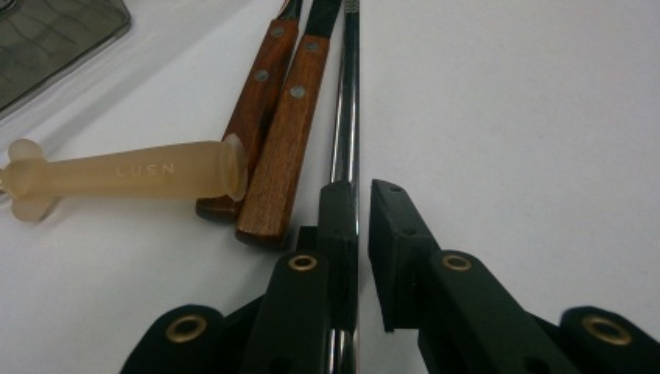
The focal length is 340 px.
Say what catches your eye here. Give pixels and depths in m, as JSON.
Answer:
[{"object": "steel handle", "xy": [346, 117], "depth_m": 0.142}]

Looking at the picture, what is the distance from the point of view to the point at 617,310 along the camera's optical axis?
112mm

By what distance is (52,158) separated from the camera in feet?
0.434

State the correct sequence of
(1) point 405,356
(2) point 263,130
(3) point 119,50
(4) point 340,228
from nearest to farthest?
(4) point 340,228 → (1) point 405,356 → (2) point 263,130 → (3) point 119,50

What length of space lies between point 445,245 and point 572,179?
62 mm

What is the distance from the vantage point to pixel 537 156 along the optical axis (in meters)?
0.138

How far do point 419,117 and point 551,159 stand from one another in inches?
2.22

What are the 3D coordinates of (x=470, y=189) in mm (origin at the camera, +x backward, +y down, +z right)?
(-131, 1, 55)

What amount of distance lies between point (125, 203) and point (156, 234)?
0.018 meters

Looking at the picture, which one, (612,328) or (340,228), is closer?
(612,328)

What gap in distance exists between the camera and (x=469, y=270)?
0.068m

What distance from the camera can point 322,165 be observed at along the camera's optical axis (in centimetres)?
13.0

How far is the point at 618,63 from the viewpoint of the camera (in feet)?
0.536

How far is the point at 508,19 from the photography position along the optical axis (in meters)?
0.175

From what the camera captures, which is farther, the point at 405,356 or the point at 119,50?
the point at 119,50

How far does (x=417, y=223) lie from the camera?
0.263 feet

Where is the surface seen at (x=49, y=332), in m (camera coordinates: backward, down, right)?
(-0.104, 0.045, -0.087)

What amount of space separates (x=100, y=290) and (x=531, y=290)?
144 mm
